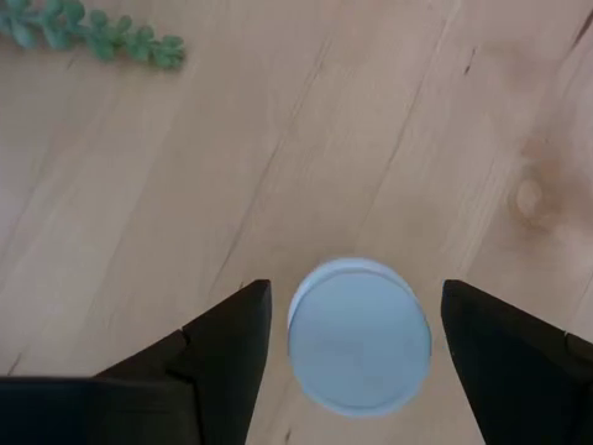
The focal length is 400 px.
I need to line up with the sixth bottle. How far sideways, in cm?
right by 0.2
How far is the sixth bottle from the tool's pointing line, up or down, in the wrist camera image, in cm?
down by 0.4
